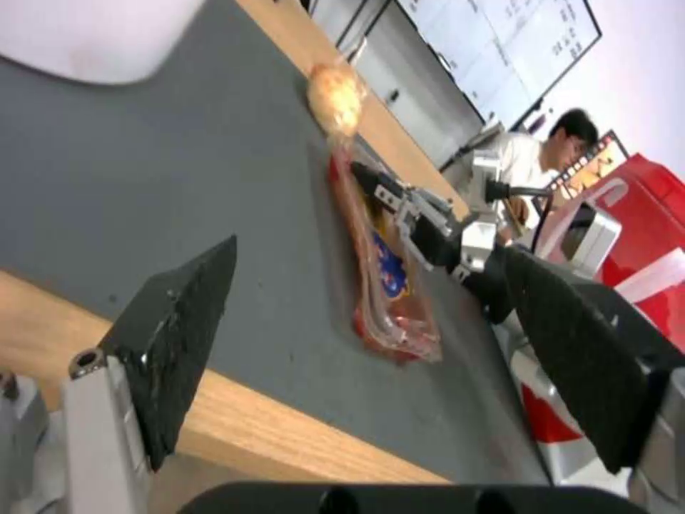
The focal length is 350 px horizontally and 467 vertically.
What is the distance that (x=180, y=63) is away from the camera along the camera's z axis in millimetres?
290

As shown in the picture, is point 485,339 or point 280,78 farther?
point 485,339

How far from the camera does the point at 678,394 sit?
66mm

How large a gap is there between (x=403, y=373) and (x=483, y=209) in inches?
5.49

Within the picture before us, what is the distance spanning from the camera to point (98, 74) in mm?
209

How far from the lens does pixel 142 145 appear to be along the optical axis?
0.728ft

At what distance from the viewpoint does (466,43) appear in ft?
9.296

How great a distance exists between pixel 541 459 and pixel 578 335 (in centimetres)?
47.2

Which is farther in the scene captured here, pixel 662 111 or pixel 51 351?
pixel 662 111

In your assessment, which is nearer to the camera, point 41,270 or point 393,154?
point 41,270

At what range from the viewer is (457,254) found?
33.6 centimetres

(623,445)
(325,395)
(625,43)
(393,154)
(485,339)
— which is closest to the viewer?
(623,445)

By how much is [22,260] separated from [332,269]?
21.1cm

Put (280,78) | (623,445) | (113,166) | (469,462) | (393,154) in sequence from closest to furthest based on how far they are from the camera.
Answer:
(623,445) < (113,166) < (469,462) < (280,78) < (393,154)

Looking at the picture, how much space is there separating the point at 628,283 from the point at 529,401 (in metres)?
0.177

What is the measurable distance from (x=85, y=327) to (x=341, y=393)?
15.7cm

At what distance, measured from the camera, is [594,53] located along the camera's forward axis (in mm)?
2932

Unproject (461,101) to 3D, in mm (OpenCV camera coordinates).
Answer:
(1121, -1104, 3231)

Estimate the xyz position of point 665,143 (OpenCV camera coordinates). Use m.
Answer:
(3.106, -0.823, 3.287)

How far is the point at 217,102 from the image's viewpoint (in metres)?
0.303

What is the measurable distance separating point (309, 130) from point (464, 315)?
0.294 metres

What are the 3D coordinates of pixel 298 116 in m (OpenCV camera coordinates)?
(-0.051, -0.126, 0.411)

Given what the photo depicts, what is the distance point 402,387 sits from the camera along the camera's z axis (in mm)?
305
